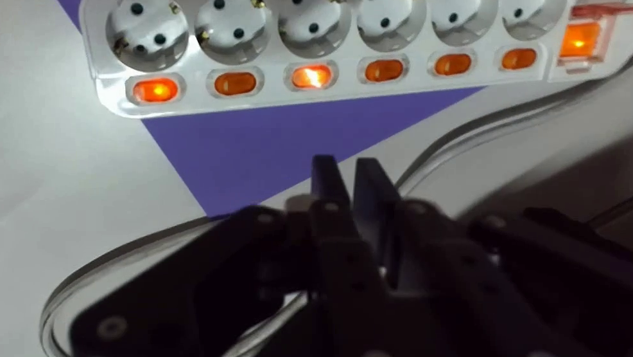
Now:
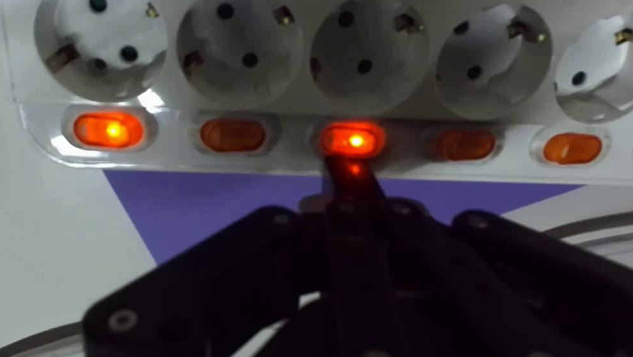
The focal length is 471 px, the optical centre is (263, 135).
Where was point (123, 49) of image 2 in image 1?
[156, 37]
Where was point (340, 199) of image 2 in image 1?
on the gripper
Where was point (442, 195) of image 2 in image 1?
[380, 111]
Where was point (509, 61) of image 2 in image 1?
[407, 12]
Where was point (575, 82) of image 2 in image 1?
[451, 20]
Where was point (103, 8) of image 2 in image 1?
[140, 11]
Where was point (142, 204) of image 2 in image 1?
[173, 146]
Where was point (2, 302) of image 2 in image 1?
[79, 233]
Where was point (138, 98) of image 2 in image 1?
[173, 67]
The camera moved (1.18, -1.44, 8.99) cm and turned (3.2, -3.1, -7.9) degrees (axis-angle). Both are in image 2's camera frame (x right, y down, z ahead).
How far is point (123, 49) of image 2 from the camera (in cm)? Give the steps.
Same point in image 1: (156, 37)
Lens distortion: small
Without the rotation = (156, 37) rotated by (-3.2, 3.1, 7.9) degrees = (196, 53)
Parallax in x = 196 - 123 = 73 px
Pixels from centre = 196 - 263 = -67 px
Depth = (focal length × move right - pixels from centre × move ahead) / parallax = (471 × 1.18 - (-67) × 8.99) / 73 = (555.78 - (-602.33)) / 73 = 1158.11 / 73 = 15.9 cm
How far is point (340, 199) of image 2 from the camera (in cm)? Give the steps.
Same point in image 1: it moves with the camera, so can't triangulate
Depth by eye ≈ 13.1 cm
